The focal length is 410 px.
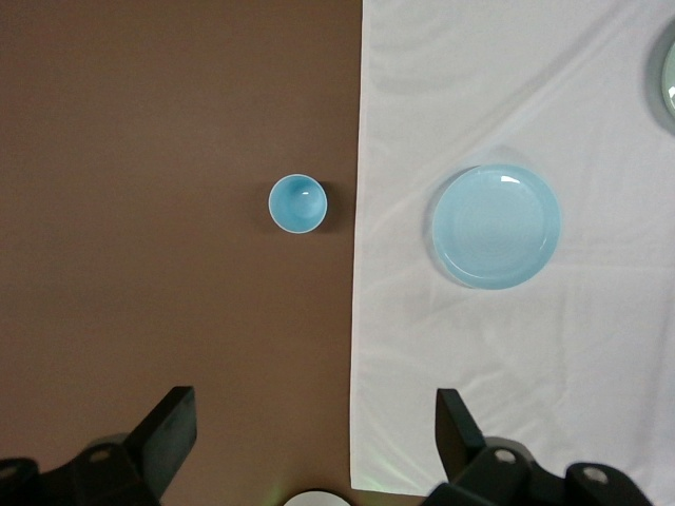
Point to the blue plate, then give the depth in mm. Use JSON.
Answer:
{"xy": [496, 226], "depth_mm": 600}

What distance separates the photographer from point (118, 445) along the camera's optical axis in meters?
0.114

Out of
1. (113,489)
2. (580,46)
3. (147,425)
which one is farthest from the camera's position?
(580,46)

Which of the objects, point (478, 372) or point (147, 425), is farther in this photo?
point (478, 372)

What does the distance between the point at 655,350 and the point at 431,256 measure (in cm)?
37.9

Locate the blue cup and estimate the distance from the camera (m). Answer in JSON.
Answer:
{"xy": [297, 203], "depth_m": 0.611}

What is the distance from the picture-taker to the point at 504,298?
62.3 centimetres

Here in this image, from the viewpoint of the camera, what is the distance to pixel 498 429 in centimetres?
66.3

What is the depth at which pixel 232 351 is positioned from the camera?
0.660m

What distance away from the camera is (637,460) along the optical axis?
2.162 feet

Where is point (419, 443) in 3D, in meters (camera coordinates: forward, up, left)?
(0.676, -0.309, -0.130)

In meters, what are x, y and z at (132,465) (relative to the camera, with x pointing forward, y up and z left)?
(0.105, -0.054, 0.054)

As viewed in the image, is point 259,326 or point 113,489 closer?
point 113,489

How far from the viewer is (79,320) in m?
0.662

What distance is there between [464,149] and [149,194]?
0.475m

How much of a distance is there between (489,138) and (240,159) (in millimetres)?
363

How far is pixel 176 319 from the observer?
0.654m

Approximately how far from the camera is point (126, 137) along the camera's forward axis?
23.87 inches

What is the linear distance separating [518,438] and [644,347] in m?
0.242
